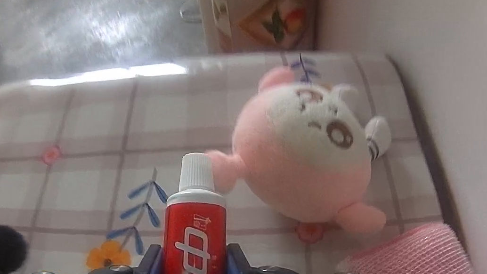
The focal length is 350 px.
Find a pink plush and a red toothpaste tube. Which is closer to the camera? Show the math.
Pink plush: at (305, 154), depth ≈ 17.2 cm
Red toothpaste tube: at (192, 271), depth ≈ 11.5 cm
Depths: 11.5 < 17.2
Closer to the camera: red toothpaste tube
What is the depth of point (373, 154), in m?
0.225
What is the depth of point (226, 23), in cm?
59.6
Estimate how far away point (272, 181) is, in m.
0.183
